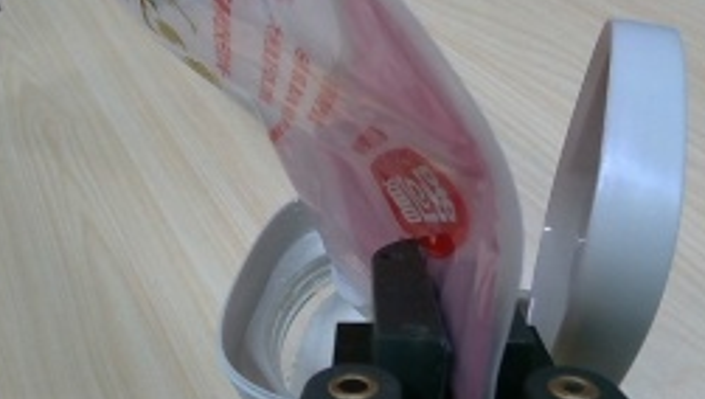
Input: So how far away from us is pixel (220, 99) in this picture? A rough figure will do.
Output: It's 40 centimeters away.
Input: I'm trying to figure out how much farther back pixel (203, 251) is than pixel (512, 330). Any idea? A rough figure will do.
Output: 23 centimeters.
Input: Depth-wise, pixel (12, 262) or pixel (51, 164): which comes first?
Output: The nearer one is pixel (12, 262).
